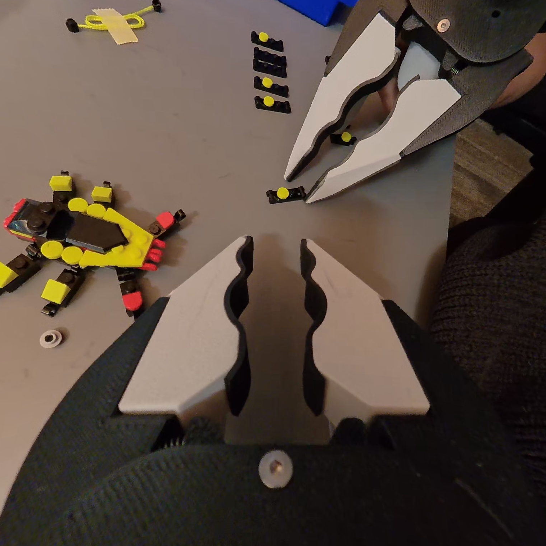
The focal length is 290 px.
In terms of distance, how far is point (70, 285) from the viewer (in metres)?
0.14

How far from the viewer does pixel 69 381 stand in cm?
13.1

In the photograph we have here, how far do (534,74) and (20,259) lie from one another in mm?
310

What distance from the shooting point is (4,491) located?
11.3cm

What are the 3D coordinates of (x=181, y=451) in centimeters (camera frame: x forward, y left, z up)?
(5.3, 1.6, -3.2)

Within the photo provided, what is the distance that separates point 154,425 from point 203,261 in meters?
0.12

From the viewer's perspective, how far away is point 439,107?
15.7 centimetres

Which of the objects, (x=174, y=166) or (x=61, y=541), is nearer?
(x=61, y=541)

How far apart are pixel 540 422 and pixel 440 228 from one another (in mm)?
152

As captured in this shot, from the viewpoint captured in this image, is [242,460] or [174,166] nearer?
[242,460]

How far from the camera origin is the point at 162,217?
15.5 centimetres

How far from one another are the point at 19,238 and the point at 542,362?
10.14 inches

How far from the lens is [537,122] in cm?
25.4

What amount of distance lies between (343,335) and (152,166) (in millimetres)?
159

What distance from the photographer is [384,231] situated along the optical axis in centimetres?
21.7

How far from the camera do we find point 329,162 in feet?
0.74

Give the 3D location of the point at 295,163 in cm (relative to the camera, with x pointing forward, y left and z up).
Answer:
(19.2, -1.5, 7.3)

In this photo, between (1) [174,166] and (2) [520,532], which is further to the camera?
(1) [174,166]

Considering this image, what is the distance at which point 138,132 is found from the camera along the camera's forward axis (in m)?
0.18

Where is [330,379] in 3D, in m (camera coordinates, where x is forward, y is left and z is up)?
(0.069, -0.014, -0.025)

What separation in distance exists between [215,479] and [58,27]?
0.28 meters
